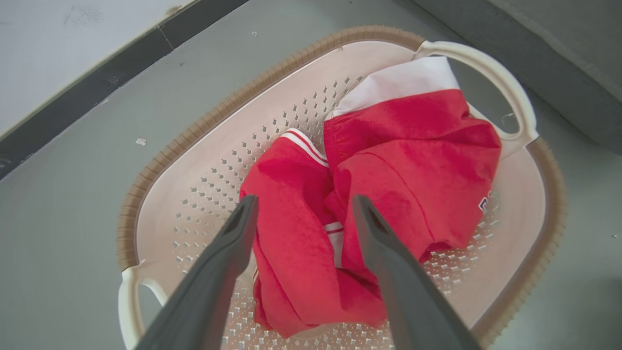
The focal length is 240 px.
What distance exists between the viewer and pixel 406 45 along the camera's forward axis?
19.8 cm

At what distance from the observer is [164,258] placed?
0.555 ft

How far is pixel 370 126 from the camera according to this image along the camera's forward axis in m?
0.222

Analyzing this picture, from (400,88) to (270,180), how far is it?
141mm

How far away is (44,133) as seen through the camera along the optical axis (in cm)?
32.0

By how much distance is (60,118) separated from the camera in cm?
32.4

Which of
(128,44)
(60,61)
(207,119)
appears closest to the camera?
(207,119)

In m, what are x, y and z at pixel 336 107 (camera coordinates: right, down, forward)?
(0.028, -0.065, 0.255)

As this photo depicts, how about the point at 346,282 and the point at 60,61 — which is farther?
the point at 60,61

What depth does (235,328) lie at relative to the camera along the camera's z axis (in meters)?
0.188

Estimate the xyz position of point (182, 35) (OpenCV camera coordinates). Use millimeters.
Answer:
(-204, -212, 373)

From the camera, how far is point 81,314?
252mm

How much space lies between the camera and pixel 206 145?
0.593ft

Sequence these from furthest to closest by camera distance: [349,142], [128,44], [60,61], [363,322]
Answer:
1. [128,44]
2. [60,61]
3. [349,142]
4. [363,322]

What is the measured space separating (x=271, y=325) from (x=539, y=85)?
16.22 inches

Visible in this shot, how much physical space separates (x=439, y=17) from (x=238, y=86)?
1.010 feet

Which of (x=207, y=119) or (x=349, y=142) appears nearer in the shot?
(x=207, y=119)

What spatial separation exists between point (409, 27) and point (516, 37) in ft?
0.563

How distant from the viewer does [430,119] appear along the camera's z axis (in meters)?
0.192

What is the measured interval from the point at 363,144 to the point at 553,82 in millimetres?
254

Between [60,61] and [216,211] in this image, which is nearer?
[216,211]

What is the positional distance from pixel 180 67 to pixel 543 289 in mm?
583

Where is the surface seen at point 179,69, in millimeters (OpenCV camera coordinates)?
(-204, -153, 365)
